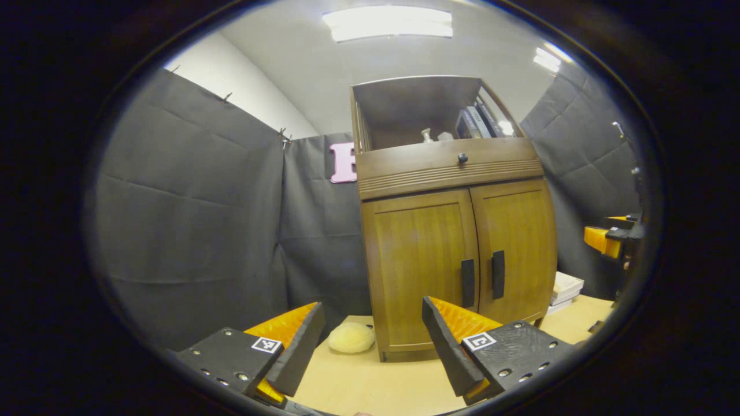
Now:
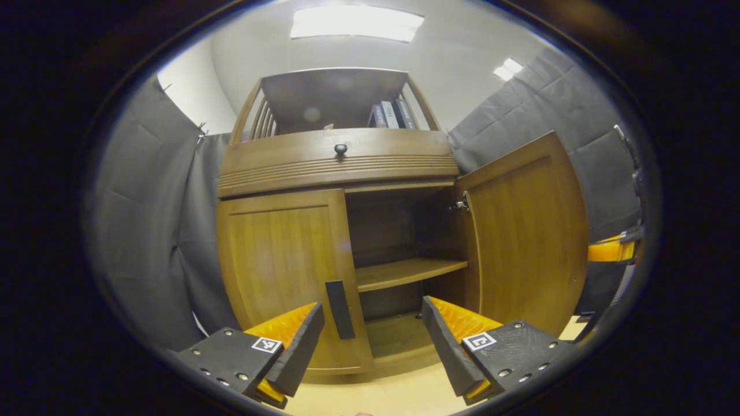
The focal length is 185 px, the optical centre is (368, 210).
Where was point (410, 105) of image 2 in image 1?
[491, 109]
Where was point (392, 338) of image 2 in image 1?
hidden
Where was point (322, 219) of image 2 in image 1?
[454, 214]
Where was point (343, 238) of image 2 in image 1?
[472, 229]
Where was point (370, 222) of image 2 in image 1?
hidden
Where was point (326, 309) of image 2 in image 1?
[454, 290]
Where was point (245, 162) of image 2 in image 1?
[377, 168]
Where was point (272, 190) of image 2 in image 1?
[410, 192]
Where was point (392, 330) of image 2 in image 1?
hidden
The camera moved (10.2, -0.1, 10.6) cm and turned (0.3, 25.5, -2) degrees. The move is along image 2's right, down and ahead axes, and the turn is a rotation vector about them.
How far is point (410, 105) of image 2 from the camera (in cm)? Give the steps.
Same point in image 1: (491, 109)
Lens distortion: too large to triangulate
Depth by eye ≈ 68.1 cm
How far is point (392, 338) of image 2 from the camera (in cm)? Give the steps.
Same point in image 1: hidden, so can't triangulate
Depth by eye ≈ 49.5 cm
